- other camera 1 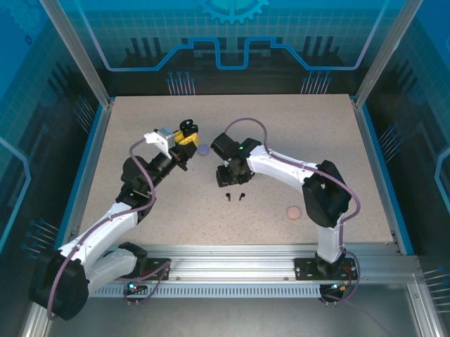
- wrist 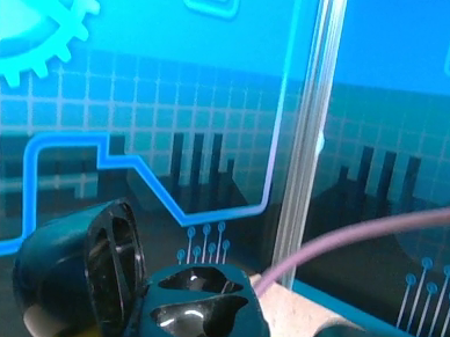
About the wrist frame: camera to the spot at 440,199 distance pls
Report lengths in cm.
Its depth is about 76.1cm.
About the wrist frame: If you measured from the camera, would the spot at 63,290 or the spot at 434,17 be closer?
That would be the spot at 63,290.
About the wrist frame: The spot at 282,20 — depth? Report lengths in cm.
About 81.7cm.
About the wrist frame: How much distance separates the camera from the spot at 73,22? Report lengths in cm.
Looks like 55.5cm.
